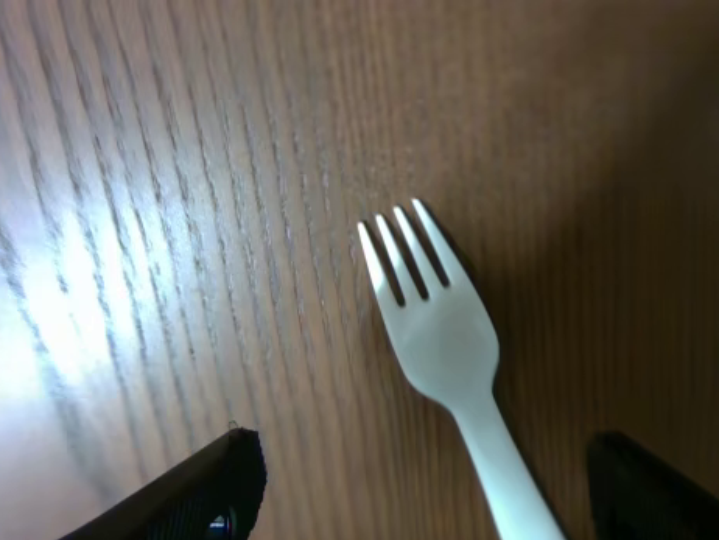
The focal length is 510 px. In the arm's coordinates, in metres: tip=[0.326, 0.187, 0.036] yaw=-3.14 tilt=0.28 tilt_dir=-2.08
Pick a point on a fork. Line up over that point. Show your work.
Fork: pixel (441, 332)
Where the gripper would land: (391, 365)
Offset right in the picture ≈ 0.014 m
Offset up in the picture ≈ 0.010 m
Picture right, in the arm's axes = (cos(yaw), sin(yaw)) = (cos(-3.14), sin(-3.14)) = (-1.000, -0.002)
Picture up, in the arm's axes = (-sin(yaw), cos(yaw)) = (0.002, -1.000)
Move = offset right × picture right + offset up × picture up = 0.014 × (-1.000, -0.002) + 0.010 × (0.002, -1.000) = (-0.014, -0.010) m
New position = tip + move = (0.326, 0.187) + (-0.014, -0.010) = (0.312, 0.177) m
Distance to move = √((-0.014)² + (-0.010)²) = 0.017 m
Lined up before moving (within 0.02 m)? 0.017 < 0.02, so yes
